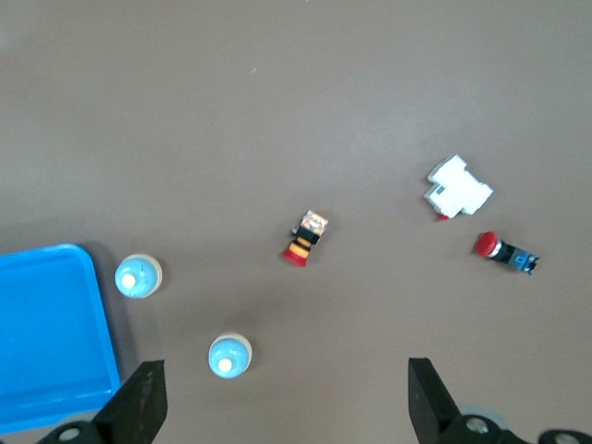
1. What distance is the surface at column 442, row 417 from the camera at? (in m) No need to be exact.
0.11 meters.
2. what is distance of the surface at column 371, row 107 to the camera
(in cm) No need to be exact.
59 centimeters.
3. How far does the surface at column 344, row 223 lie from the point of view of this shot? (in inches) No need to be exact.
24 inches.
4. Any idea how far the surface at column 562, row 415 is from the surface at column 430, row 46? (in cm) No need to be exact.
59 centimeters.
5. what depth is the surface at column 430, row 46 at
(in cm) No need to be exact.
58 centimeters.
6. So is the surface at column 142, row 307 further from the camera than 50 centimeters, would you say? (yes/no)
Yes.
